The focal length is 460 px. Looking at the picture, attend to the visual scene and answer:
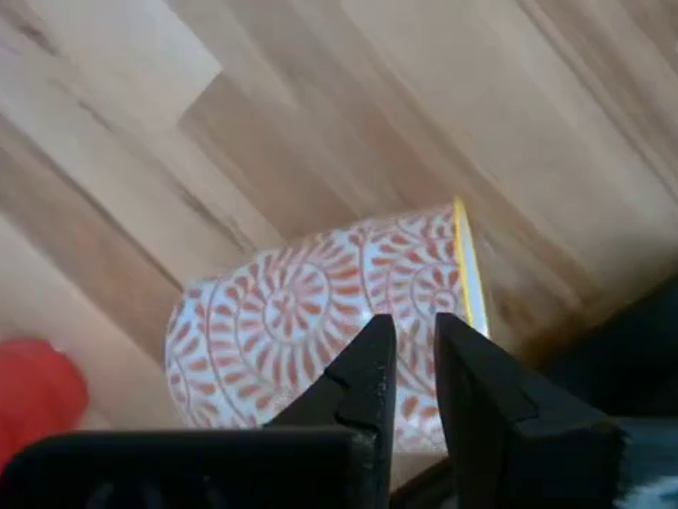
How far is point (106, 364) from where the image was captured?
0.811 feet

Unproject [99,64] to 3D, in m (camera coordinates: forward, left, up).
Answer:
(0.200, 0.101, 0.080)

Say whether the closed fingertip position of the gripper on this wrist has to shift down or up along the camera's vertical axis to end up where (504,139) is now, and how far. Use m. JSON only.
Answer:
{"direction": "up", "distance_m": 0.065}

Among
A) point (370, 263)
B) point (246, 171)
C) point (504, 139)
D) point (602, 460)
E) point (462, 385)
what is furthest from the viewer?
point (246, 171)

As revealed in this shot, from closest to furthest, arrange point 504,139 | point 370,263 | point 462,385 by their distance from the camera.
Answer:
1. point 462,385
2. point 370,263
3. point 504,139

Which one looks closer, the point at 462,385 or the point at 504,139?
the point at 462,385

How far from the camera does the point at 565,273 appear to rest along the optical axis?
0.19 metres

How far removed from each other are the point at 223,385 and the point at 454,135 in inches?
5.00

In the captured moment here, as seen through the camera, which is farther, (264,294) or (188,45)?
(188,45)

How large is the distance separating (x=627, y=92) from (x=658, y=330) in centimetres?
9.1

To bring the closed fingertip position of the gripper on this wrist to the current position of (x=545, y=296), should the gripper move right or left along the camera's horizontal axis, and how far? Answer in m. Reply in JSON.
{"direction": "right", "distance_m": 0.072}

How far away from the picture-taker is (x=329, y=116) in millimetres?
189

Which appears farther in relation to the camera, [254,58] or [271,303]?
[254,58]

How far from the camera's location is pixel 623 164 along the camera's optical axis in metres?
0.17

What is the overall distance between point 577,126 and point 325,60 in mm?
102

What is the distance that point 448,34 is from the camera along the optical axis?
17.1 cm

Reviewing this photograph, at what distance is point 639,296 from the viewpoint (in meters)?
0.19

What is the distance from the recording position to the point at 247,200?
0.676 ft

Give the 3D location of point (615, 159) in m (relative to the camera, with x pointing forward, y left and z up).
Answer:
(0.173, -0.109, 0.038)

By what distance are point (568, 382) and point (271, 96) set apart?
168 mm

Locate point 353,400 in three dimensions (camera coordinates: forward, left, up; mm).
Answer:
(65, -2, -21)

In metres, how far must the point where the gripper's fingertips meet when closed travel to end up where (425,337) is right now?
0.03

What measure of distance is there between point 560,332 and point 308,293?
0.12 m

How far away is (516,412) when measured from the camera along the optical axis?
6.1cm

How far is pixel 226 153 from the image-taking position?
7.94 inches

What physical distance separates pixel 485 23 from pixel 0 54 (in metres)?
0.20

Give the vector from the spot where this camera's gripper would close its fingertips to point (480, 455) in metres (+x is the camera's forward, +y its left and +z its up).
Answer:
(-0.038, -0.004, -0.013)
